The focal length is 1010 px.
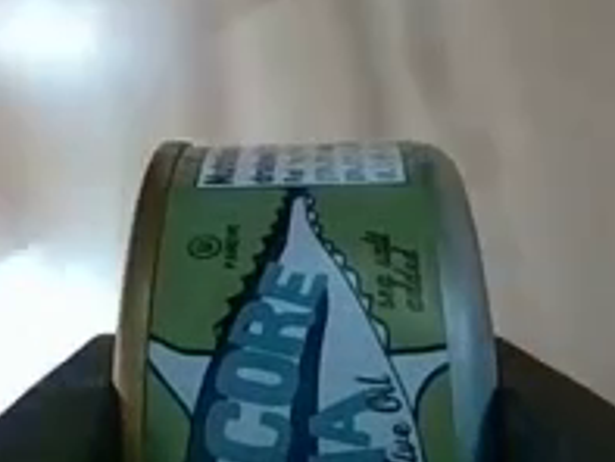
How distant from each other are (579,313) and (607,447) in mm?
109

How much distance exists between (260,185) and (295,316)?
0.014 m

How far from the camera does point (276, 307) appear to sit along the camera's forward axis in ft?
0.279

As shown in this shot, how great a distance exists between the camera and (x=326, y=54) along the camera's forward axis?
0.772 feet

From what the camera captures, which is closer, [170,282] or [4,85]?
[170,282]

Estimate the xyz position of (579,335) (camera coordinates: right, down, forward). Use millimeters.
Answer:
(47, 18, 186)

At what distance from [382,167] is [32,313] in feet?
0.717

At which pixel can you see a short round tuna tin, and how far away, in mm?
[319,416], 82 mm

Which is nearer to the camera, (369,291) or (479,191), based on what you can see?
(369,291)

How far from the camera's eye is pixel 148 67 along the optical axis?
27.7 cm

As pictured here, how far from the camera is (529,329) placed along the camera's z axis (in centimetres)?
19.2

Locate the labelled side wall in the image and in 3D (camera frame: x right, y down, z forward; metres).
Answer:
(323, 313), at (0.001, 0.007, 0.085)

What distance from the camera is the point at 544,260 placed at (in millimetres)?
192

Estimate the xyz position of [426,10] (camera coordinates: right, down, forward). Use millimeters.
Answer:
(25, -47, 219)

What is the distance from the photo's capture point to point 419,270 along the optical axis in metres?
0.087

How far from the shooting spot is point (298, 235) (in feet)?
0.290

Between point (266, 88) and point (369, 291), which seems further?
point (266, 88)

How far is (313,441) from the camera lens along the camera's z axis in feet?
0.268
